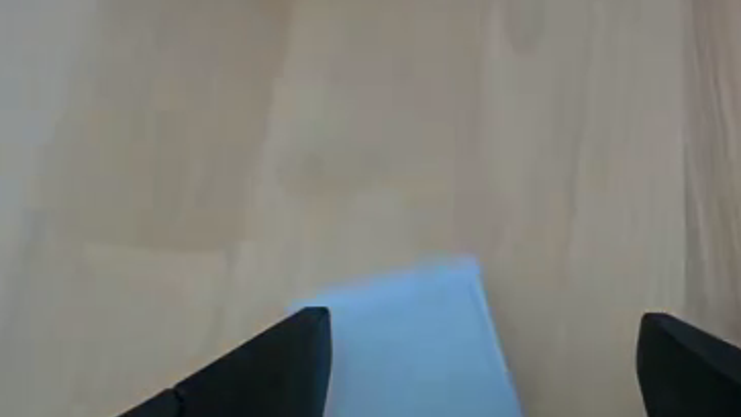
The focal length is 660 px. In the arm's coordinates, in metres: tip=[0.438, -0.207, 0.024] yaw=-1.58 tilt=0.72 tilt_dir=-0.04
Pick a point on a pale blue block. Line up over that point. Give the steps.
Pale blue block: pixel (425, 411)
Where the gripper would land: (470, 359)
Error right in the image: about -0.009 m
Error up in the image: about -0.010 m
Image right, in the arm's axes = (cos(yaw), sin(yaw)) = (cos(-1.58), sin(-1.58)) = (-0.009, -1.000)
Image up, in the arm's axes = (-sin(yaw), cos(yaw)) = (1.000, -0.009)
Move = error right * image right + error up * image up = -0.009 * (-0.009, -1.000) + (-0.010) * (1.000, -0.009) = (-0.010, 0.009) m
Goal = tip + move = (0.438, -0.207) + (-0.010, 0.009) = (0.428, -0.198) m
Length of the move = sqrt((-0.010)^2 + 0.009^2) = 0.013 m
Lined up before moving (within 0.02 m)? 0.013 < 0.02, so yes
